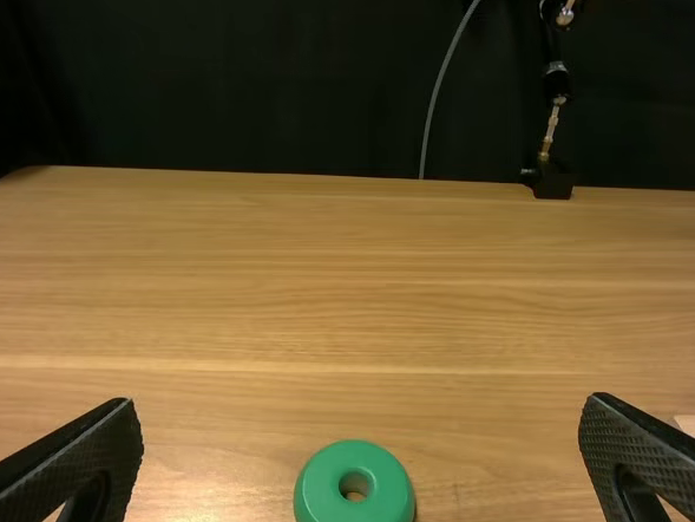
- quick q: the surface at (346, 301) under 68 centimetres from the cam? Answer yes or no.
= Yes
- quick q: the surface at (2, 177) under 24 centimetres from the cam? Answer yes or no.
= No
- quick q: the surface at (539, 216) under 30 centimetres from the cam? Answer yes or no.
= No
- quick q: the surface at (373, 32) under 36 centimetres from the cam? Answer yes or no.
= No
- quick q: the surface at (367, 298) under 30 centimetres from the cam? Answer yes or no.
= No
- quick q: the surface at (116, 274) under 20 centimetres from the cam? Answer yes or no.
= No
